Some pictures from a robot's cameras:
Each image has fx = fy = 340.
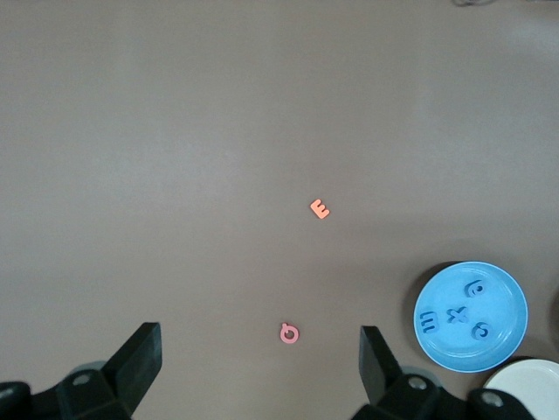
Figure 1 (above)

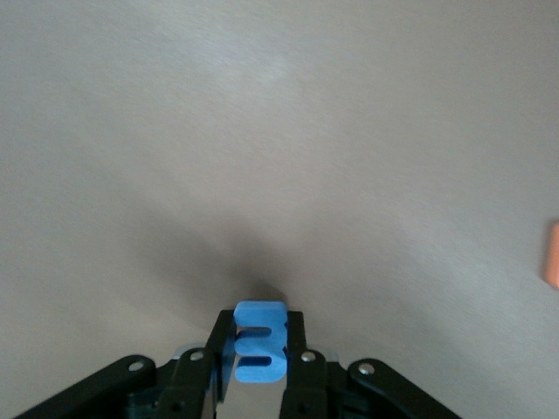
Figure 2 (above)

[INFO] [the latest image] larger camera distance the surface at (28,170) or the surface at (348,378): the surface at (28,170)
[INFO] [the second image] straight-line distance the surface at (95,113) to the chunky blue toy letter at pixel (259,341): 12.7cm
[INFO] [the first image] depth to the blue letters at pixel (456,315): 60.4cm
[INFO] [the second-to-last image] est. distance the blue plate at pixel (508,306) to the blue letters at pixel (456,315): 9.2cm
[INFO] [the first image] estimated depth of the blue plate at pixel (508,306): 59.7cm
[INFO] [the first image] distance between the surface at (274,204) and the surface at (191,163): 16.4cm
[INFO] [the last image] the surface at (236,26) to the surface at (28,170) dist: 11.7cm
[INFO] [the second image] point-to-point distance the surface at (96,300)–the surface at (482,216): 19.2cm
